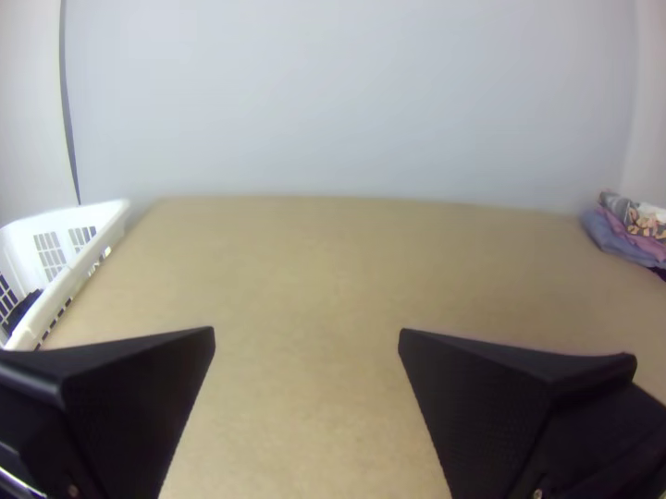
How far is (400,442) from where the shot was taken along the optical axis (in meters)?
0.19

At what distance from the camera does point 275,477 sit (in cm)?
16.4

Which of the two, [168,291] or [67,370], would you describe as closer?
[67,370]

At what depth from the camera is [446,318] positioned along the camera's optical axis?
0.31 m

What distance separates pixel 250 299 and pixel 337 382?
0.425ft

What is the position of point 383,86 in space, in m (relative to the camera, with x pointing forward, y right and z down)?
(0.663, 0.122, -0.375)

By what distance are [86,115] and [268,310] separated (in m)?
0.80

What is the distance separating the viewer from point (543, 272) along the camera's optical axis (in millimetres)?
404

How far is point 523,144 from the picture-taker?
2.426ft

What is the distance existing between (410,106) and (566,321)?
0.58m

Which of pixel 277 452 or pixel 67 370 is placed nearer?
pixel 67 370

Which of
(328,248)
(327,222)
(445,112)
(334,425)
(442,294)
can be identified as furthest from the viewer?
(445,112)

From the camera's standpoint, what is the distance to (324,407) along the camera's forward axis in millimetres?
216

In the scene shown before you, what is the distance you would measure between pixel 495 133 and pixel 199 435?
871 millimetres

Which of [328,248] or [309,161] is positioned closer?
[328,248]

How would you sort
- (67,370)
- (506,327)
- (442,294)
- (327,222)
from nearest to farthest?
(67,370)
(506,327)
(442,294)
(327,222)

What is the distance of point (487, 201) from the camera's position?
816mm

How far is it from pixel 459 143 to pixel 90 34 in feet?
3.33

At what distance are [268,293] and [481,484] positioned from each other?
0.956 ft

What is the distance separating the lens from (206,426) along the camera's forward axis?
0.622 ft

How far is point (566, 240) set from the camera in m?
0.51

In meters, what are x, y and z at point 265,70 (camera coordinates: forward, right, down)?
(0.627, -0.145, -0.405)

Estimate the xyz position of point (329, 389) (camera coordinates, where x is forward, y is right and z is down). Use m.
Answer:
(0.231, -0.001, 0.108)
